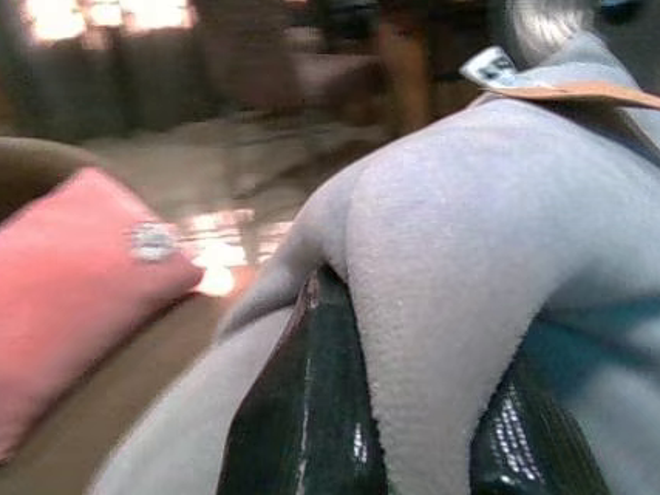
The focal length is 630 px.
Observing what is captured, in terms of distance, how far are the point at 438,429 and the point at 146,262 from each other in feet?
2.701

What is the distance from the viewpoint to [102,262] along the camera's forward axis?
0.826m

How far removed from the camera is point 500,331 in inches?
2.59

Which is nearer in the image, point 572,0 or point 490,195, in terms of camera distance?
point 490,195

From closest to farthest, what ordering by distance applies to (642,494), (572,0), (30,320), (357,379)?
(357,379) → (642,494) → (30,320) → (572,0)

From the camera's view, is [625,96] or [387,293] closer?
[387,293]

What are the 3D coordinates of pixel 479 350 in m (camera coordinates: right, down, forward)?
(0.015, 0.010, 0.064)

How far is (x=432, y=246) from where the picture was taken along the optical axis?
6.8 cm

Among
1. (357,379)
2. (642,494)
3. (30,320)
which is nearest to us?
(357,379)

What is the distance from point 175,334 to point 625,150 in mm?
775

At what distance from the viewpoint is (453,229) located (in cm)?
6.9

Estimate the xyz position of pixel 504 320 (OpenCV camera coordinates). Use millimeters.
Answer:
(18, 8, 67)

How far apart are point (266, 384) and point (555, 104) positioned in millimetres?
90

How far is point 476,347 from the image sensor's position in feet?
0.210

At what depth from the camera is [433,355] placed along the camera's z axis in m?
0.063

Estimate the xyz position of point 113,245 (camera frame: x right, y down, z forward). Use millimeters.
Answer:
(-288, -4, 843)

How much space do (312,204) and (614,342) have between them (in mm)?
47

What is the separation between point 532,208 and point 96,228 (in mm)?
849

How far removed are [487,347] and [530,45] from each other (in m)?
1.287

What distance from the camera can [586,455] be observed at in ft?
0.208

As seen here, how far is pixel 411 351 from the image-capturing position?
0.063m

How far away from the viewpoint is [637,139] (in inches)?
4.74

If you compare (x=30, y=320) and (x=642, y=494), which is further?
(x=30, y=320)
